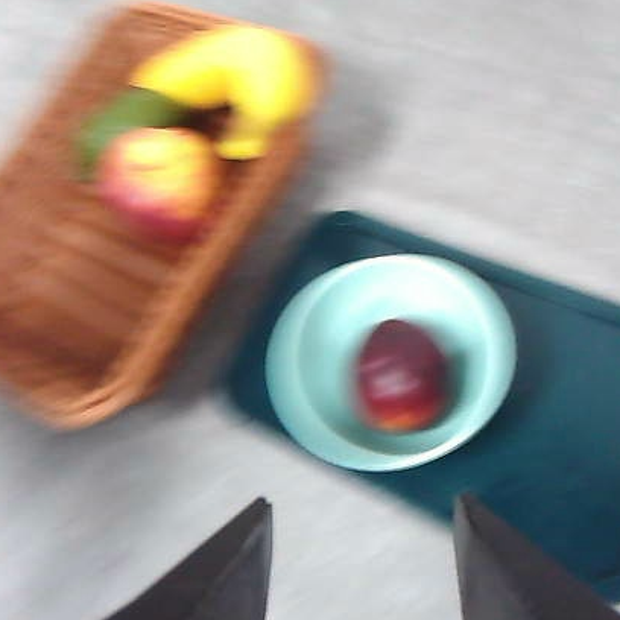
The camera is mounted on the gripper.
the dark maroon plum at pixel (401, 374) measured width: 4.8 cm
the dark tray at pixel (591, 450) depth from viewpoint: 37.3 cm
